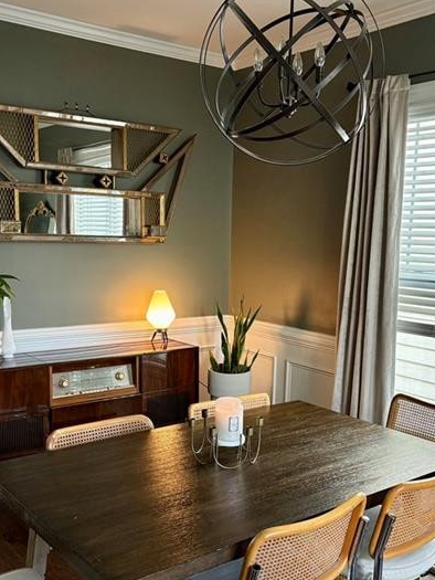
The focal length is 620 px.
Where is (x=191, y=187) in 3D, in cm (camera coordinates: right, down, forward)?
(-17, -69, 423)

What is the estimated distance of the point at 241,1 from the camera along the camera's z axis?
10.7ft

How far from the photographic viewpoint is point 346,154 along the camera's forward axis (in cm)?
359

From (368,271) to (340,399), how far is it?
73 cm

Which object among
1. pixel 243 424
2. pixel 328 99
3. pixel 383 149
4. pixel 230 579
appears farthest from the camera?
pixel 328 99

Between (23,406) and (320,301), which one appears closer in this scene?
(23,406)

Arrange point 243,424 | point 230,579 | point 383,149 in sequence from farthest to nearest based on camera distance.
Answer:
point 383,149, point 243,424, point 230,579

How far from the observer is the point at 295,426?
2465mm

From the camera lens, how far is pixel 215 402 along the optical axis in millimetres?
2286

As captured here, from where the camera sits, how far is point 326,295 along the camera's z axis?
149 inches

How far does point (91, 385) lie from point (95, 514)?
1.83m

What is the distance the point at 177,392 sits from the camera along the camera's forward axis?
3.73m

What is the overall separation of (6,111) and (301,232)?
185cm

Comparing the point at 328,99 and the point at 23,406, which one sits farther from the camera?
the point at 328,99

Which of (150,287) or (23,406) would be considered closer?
(23,406)

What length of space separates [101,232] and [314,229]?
4.26 ft

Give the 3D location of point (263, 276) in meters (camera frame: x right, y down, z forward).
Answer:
(0.31, -0.09, 4.22)

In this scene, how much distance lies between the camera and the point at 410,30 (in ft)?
10.7

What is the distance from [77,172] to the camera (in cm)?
366

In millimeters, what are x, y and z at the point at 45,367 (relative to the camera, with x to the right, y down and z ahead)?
(-893, 403, 3238)

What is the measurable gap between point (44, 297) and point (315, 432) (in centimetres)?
194

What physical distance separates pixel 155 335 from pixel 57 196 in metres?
1.03

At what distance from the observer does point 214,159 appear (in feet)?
14.2
